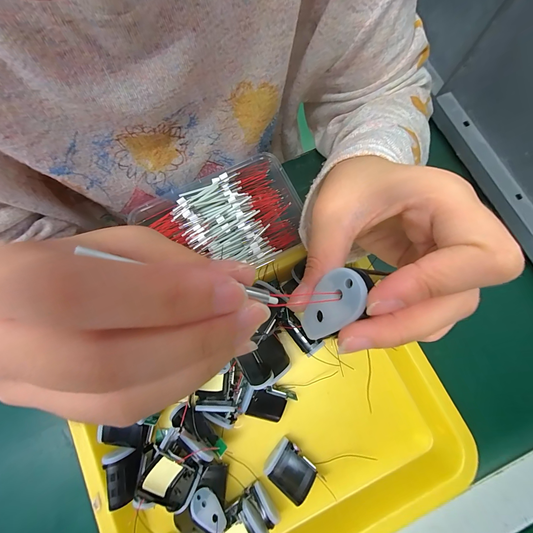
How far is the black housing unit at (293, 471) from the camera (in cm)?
25.3
